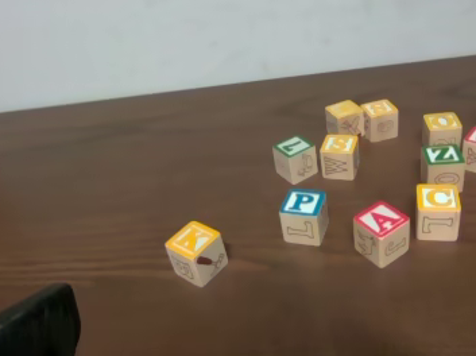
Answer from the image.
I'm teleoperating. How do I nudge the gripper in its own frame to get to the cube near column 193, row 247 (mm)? left 64; down 123; forward 177
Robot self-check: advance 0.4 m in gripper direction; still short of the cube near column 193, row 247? No
